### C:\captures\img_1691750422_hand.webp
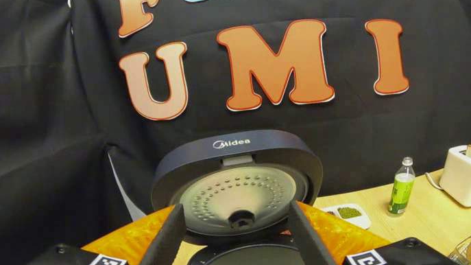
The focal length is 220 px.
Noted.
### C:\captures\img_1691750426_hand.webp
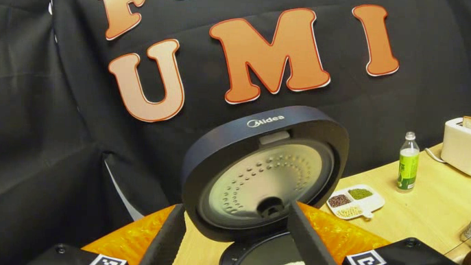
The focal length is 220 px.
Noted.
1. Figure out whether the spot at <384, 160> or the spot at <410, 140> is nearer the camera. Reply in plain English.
Closer: the spot at <410, 140>
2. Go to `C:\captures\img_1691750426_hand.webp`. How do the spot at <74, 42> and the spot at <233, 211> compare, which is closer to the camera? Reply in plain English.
That would be the spot at <233, 211>.
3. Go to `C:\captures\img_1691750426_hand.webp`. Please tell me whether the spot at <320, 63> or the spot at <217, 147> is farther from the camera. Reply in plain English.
The spot at <320, 63> is further away.
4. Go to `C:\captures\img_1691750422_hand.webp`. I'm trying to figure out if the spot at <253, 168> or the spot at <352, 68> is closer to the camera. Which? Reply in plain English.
The spot at <253, 168> sits closer.
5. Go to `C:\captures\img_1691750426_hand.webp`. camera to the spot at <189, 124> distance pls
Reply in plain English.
Looks like 76.7 cm.
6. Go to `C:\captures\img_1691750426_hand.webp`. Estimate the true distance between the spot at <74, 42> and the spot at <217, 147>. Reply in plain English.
I'd say 99.1 cm.
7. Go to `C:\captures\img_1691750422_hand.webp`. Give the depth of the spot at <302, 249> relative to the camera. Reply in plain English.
11.0 cm.
